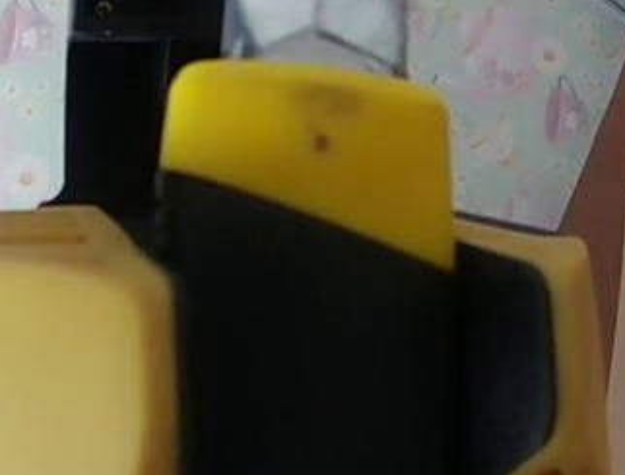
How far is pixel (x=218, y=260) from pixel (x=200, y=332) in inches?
0.3
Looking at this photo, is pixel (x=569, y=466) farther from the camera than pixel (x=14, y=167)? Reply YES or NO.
NO.
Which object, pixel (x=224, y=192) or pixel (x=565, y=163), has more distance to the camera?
pixel (x=565, y=163)
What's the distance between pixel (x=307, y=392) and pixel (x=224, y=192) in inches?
0.8
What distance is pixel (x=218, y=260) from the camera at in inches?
3.0
